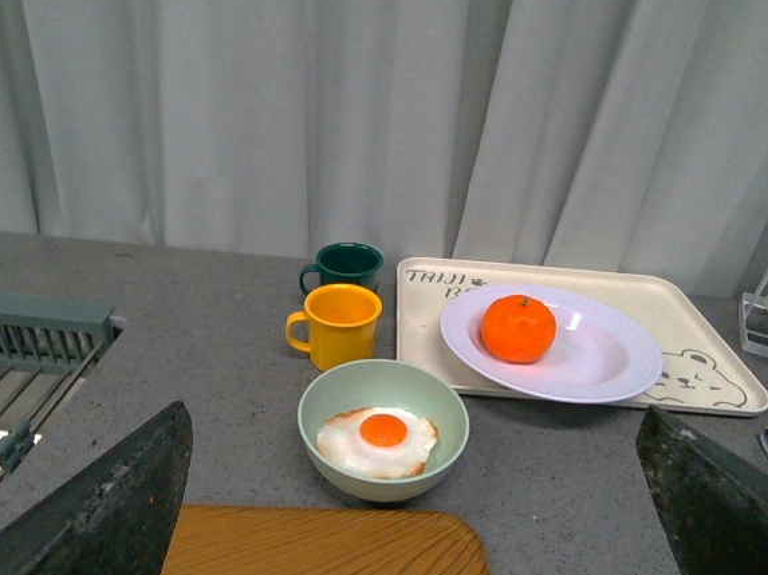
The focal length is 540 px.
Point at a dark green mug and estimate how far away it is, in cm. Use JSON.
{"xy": [354, 263], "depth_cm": 64.0}
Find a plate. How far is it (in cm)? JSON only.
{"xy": [605, 359], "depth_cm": 58.7}
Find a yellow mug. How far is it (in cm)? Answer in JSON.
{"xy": [339, 312], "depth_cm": 56.1}
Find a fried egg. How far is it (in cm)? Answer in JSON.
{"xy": [375, 442], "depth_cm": 43.6}
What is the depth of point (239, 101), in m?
0.644
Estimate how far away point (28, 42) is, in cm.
64.3
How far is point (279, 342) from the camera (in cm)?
59.2
